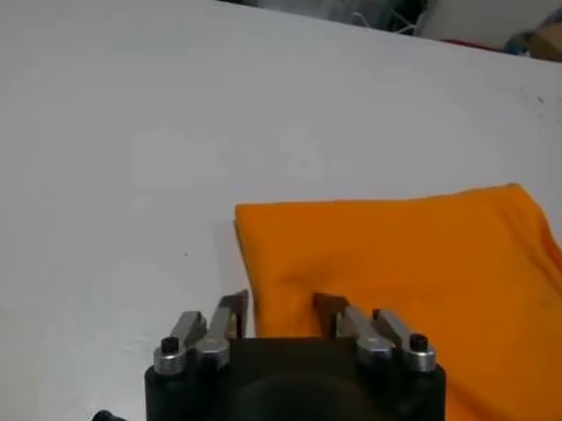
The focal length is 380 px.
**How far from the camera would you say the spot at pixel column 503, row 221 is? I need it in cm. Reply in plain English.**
The depth of the spot at pixel column 503, row 221 is 33.0 centimetres.

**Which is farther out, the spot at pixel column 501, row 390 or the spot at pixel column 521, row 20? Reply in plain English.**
From the camera's viewpoint, the farther of the spot at pixel column 501, row 390 and the spot at pixel column 521, row 20 is the spot at pixel column 521, row 20.

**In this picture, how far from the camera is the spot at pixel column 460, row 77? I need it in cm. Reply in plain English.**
Relative to the camera, the spot at pixel column 460, row 77 sits at a depth of 51.6 centimetres.

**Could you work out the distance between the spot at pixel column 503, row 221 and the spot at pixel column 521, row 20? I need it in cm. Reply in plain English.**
Between the spot at pixel column 503, row 221 and the spot at pixel column 521, row 20, the distance is 233.7 centimetres.

